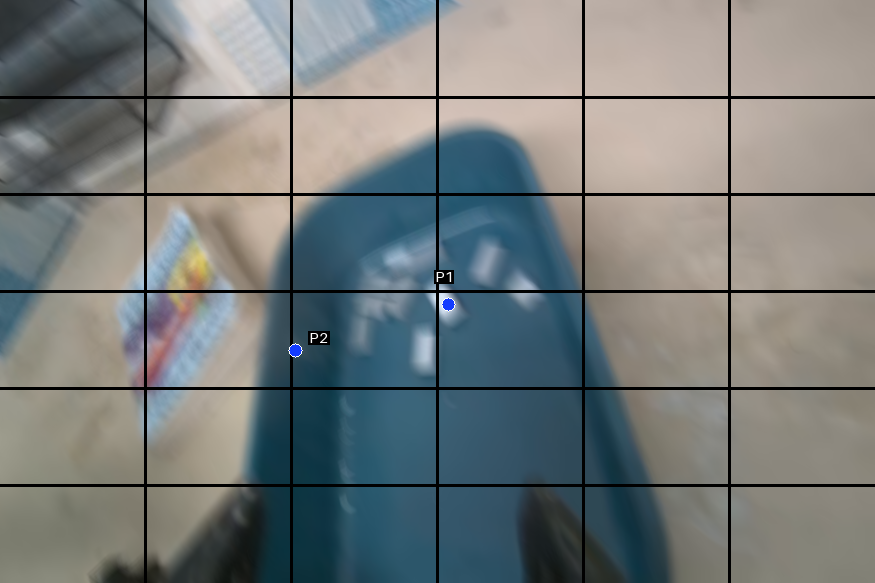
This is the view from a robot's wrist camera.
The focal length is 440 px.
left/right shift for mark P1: Right: 37 mm
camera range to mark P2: 263 mm
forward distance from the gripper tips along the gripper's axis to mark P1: 169 mm
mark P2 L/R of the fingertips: Left
